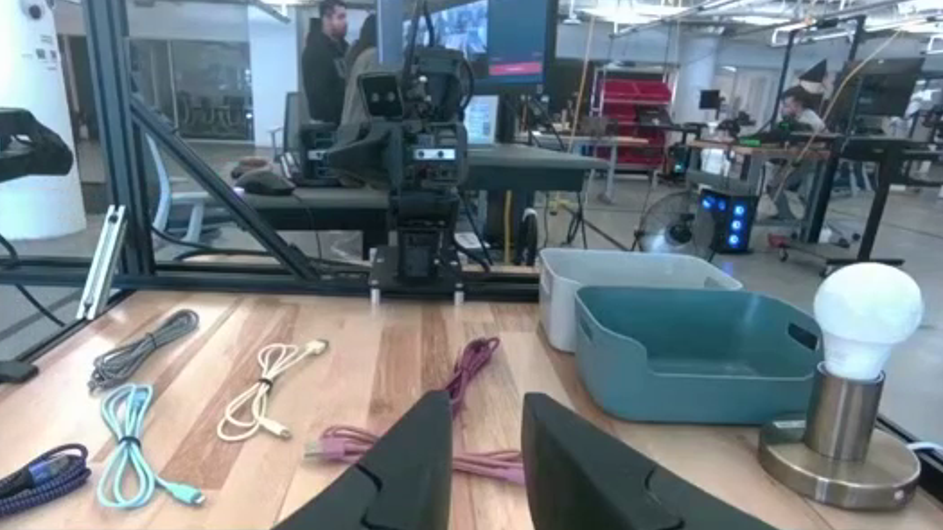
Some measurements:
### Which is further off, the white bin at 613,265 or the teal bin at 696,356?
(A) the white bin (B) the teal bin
(A)

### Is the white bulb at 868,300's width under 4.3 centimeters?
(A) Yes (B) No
(B)

